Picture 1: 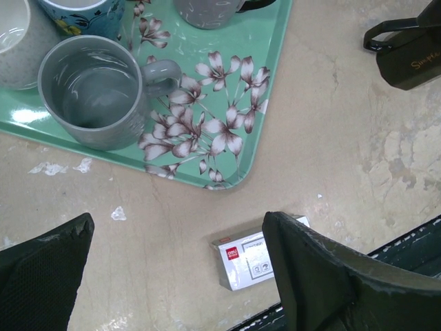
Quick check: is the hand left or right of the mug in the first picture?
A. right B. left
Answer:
A
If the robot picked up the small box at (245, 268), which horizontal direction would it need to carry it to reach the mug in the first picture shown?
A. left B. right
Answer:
A
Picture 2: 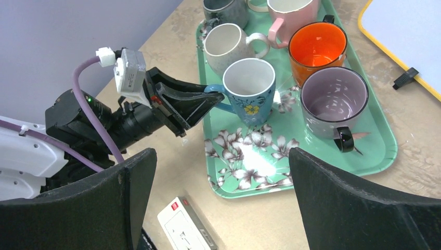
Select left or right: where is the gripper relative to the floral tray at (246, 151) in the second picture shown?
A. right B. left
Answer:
B
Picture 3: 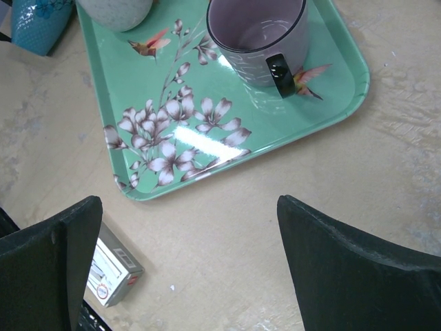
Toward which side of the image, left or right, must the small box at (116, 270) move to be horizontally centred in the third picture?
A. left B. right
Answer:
B
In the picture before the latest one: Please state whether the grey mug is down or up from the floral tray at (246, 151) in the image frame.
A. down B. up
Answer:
B
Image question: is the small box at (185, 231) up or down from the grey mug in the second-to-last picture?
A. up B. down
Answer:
B
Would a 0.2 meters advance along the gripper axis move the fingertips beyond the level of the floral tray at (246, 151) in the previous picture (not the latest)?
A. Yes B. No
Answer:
A
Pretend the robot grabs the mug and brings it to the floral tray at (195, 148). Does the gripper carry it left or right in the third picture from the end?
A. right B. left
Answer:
A
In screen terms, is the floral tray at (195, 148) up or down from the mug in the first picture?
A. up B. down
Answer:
B
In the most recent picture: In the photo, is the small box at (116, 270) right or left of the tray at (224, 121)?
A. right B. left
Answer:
B
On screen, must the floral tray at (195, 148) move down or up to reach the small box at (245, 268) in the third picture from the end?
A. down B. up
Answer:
A
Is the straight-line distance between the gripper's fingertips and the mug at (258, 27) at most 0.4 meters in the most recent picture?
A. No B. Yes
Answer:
B
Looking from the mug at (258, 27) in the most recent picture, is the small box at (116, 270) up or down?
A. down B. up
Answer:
A
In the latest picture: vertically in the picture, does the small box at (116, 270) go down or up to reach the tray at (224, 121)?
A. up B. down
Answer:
A
